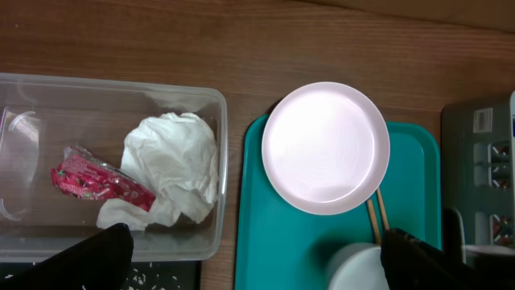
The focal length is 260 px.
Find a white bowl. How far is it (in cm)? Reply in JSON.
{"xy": [326, 140], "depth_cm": 38.9}
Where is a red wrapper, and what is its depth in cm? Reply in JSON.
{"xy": [86, 178], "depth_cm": 32.6}
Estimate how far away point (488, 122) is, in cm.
34.6
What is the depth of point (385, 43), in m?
0.443
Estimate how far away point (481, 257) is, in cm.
25.1
